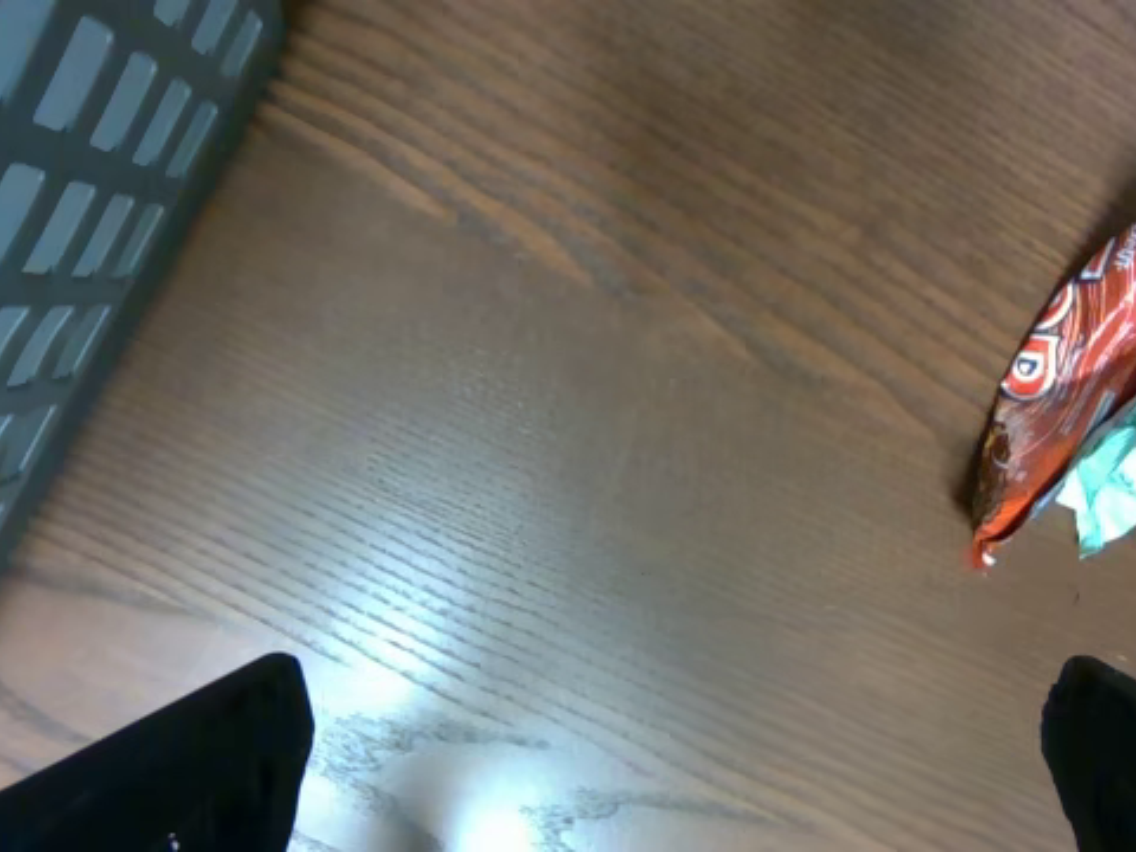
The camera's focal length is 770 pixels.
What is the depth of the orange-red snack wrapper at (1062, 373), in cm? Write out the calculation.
Real span ≈ 4.7 cm
Endpoints: (1026, 339), (1109, 417)
Apparent span = √((1109 − 1026)² + (417 − 339)²) = 114 px
Distance = focal length × real span ÷ apparent span = 770 × 4.7 ÷ 114 = 31.7 cm
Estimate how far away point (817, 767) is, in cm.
34.1
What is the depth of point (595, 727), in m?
0.327
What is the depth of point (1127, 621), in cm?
35.3
